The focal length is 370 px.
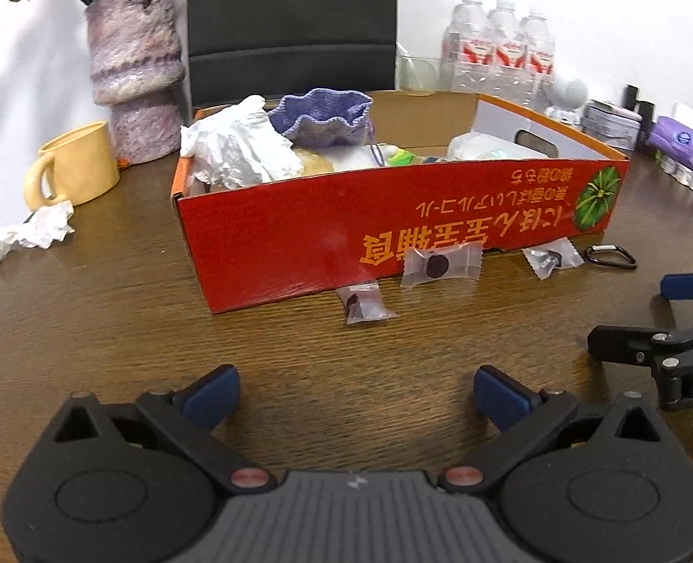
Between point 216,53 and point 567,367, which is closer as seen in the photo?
point 567,367

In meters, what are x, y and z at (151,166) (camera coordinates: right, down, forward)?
(-0.253, -0.148, 0.409)

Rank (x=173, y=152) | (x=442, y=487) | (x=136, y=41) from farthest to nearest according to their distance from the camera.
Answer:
1. (x=173, y=152)
2. (x=136, y=41)
3. (x=442, y=487)

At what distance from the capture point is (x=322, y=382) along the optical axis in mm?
159

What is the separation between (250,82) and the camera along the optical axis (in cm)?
38.6

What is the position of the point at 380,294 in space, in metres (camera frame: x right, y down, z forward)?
(0.018, 0.007, 0.200)

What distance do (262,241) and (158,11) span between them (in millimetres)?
393

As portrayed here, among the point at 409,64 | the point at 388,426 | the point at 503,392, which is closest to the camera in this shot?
the point at 503,392

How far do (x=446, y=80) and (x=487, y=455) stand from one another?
55.8cm

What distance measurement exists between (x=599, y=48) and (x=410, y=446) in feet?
2.611

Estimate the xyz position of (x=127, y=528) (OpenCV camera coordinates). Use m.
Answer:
(-0.035, 0.039, 0.040)

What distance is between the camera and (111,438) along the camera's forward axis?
6.4cm

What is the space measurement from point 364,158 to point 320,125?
0.169 feet

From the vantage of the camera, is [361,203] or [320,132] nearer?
[361,203]

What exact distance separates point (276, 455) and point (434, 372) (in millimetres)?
79

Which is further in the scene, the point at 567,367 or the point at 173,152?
the point at 173,152

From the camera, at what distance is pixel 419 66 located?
0.485 meters

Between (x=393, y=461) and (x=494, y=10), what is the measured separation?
2.082 feet

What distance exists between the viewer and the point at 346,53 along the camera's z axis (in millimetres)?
380

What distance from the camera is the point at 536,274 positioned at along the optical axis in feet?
0.713

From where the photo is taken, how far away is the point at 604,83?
0.536 meters

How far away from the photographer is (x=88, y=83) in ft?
1.350

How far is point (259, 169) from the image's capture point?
163 mm
